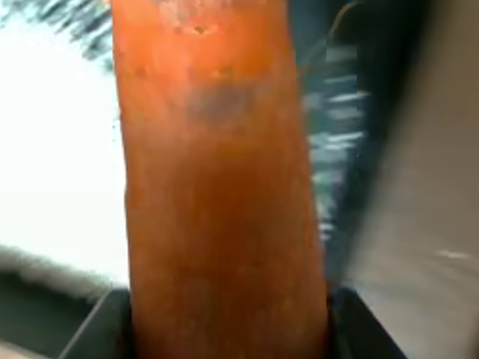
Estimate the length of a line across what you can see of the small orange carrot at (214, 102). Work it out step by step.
Real span ≈ 2.5 cm
Edges: (119, 109), (298, 97)
Span in pixels = √((298 − 119)² + (109 − 97)²) = 179 px
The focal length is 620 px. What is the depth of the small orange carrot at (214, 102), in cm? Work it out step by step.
Distance from the camera = focal length × real span / span in pixels = 620 × 2.5 / 179 = 8.7 cm
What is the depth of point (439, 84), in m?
0.250
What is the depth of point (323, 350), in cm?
8.2
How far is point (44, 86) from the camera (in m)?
0.267
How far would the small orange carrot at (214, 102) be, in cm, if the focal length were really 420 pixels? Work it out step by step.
Distance from the camera = focal length × real span / span in pixels = 420 × 2.5 / 179 = 5.9 cm
